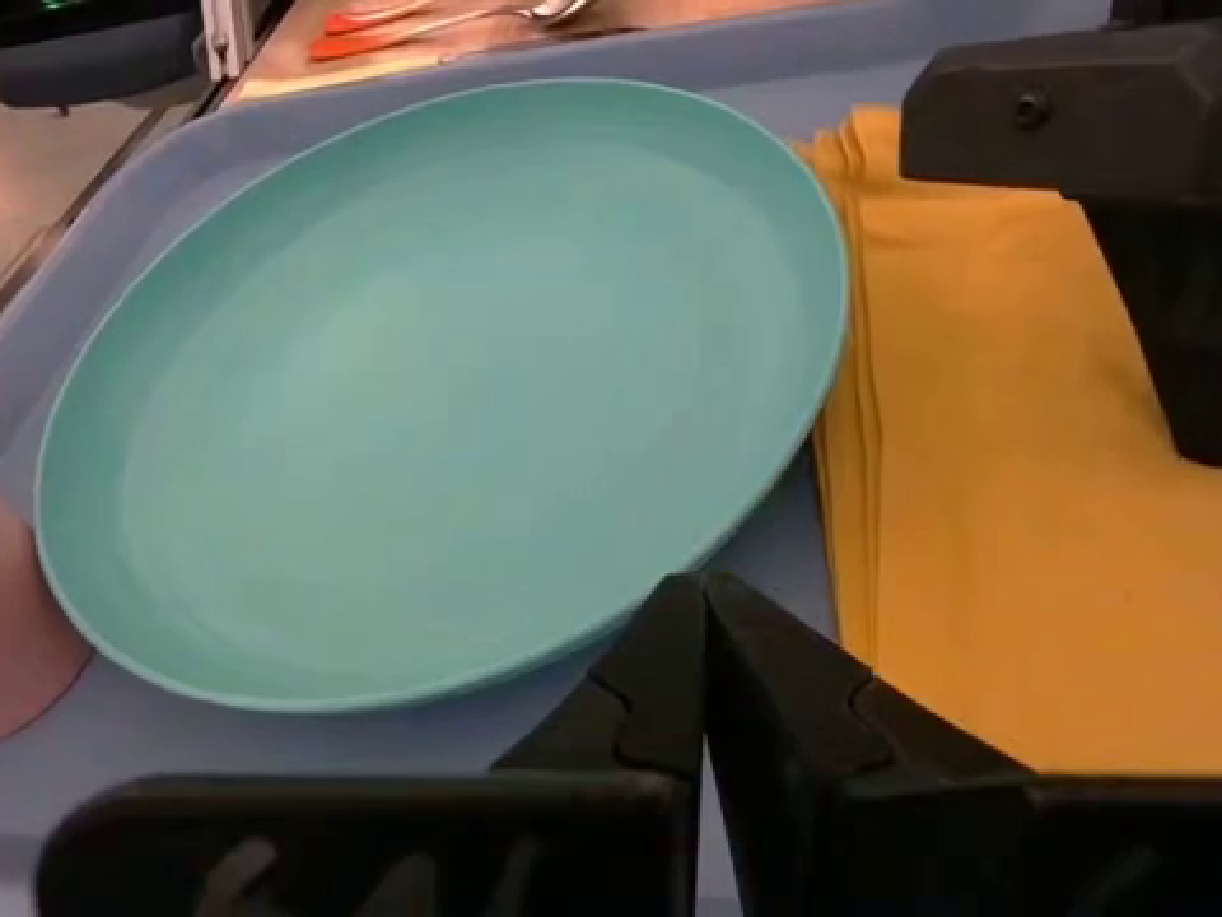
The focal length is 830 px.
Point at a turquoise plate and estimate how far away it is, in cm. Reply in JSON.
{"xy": [439, 406], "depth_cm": 26.5}
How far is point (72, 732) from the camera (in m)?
0.23
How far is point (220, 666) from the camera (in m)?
0.20
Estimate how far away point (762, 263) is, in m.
0.26
